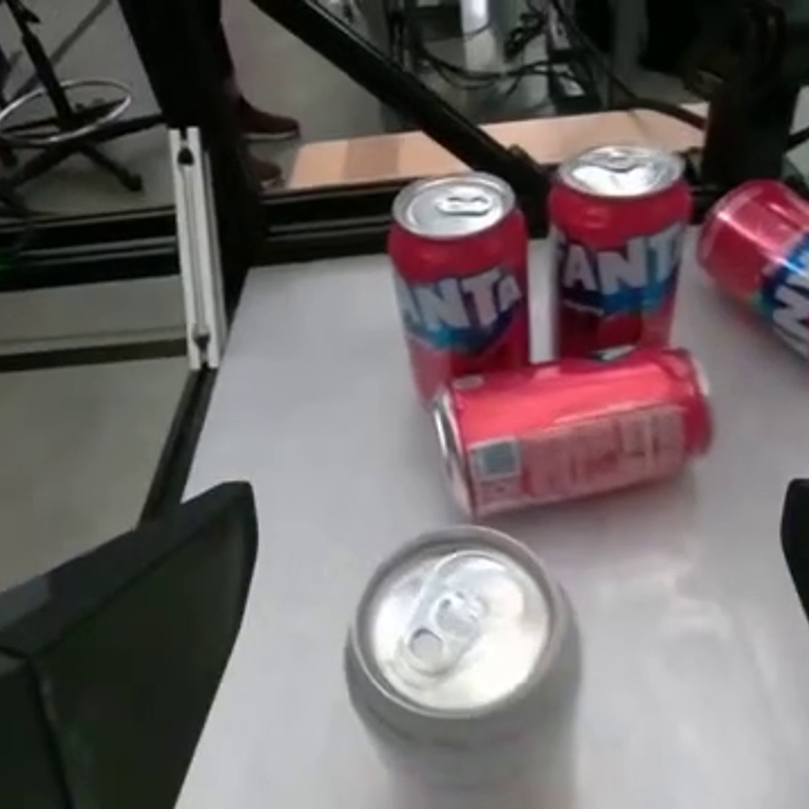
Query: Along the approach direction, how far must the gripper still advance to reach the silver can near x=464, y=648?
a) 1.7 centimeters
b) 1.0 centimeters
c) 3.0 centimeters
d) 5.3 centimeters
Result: d
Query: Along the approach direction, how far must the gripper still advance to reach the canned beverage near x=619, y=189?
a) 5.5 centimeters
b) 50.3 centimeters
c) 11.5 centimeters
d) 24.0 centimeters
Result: d
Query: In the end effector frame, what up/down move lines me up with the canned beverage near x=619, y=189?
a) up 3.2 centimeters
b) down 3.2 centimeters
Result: a
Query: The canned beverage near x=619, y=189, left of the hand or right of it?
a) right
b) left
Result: a
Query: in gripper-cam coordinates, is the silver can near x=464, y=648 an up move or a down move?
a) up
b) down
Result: b
